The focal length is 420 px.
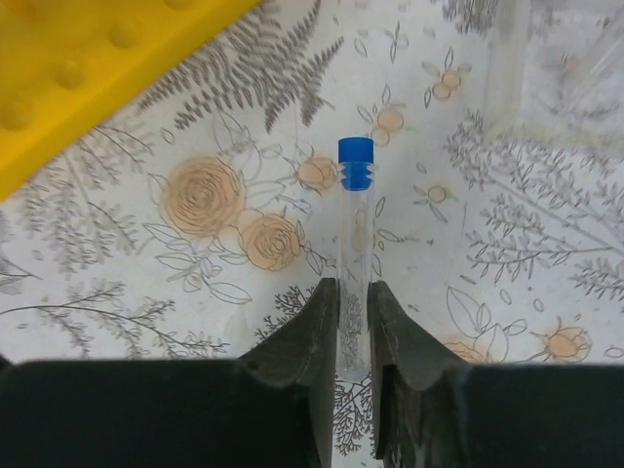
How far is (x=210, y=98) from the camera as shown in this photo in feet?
0.714

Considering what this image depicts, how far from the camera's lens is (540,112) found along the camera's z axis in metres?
0.195

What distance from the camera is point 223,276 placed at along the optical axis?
0.204 m

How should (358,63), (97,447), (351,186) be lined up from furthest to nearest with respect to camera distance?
1. (358,63)
2. (351,186)
3. (97,447)

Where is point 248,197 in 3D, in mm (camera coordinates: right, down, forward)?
(-30, -18, 208)

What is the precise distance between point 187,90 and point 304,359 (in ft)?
0.591

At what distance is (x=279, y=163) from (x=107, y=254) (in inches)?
3.66

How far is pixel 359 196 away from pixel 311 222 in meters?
0.058

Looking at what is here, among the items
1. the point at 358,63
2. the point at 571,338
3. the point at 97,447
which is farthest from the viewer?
the point at 358,63

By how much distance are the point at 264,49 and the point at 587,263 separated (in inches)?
7.44

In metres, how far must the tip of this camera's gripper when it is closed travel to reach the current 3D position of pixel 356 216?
0.026

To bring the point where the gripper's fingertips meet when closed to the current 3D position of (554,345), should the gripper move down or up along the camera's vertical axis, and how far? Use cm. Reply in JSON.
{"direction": "down", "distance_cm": 3.1}

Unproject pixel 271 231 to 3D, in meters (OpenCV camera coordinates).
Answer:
(-0.019, -0.001, 0.204)

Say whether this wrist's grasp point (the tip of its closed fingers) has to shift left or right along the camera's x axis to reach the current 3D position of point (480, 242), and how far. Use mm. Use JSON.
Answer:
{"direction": "right", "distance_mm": 64}

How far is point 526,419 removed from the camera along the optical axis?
0.096 ft

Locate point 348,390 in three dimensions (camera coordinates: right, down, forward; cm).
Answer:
(1.7, 7.1, 18.9)

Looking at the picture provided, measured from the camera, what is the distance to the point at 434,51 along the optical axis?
0.207m

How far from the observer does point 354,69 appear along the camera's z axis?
21.0 cm

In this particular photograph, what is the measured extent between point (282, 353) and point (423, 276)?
12.3cm

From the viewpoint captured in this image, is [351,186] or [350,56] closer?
[351,186]

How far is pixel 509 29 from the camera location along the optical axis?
203 mm

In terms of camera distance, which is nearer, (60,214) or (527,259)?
(527,259)

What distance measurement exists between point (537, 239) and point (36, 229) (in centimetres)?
24.1

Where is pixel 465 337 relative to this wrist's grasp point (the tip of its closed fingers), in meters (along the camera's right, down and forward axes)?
(0.055, 0.027, 0.037)

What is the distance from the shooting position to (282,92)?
213mm

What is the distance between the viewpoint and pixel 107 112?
219mm
